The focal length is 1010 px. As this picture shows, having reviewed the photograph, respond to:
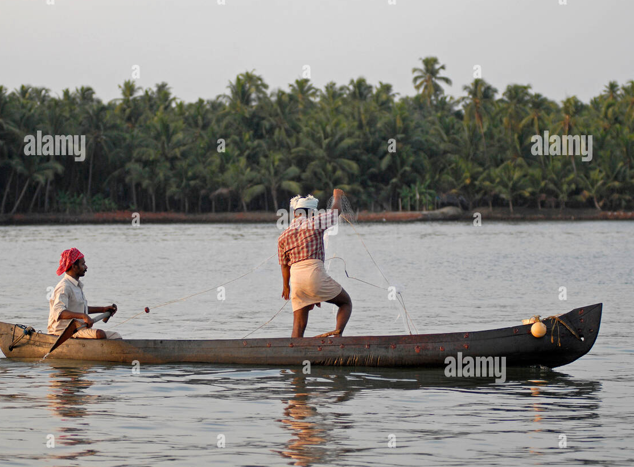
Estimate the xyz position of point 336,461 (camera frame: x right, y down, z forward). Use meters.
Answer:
(0.14, 1.69, 7.48)

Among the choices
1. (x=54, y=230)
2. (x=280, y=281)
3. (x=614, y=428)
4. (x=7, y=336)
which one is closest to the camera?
(x=614, y=428)

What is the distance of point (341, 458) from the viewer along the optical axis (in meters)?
7.58

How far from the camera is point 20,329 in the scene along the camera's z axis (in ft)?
40.5

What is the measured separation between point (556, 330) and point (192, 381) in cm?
404

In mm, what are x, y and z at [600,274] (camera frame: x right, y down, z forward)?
(8495, 1219, 30257)

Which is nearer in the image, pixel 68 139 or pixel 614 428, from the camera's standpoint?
pixel 614 428

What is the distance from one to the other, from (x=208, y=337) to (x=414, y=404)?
665 cm

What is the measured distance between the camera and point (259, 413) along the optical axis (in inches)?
370

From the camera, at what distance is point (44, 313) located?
760 inches

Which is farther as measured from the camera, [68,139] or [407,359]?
[68,139]

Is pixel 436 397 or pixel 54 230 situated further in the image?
pixel 54 230

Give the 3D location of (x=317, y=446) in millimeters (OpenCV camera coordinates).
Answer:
(2, 1701, 8026)

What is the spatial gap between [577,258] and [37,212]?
52360 millimetres

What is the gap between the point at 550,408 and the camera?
9.59 meters

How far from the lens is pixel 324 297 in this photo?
1102 centimetres

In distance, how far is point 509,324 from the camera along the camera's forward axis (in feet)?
56.8

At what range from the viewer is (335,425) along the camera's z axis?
29.1ft

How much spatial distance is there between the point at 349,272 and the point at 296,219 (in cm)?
2239

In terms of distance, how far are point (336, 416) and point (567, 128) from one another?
7297cm

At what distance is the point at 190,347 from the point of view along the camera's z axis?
11837 mm

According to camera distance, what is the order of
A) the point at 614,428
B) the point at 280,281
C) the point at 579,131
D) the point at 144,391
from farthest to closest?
the point at 579,131 → the point at 280,281 → the point at 144,391 → the point at 614,428

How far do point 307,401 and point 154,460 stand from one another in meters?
2.76
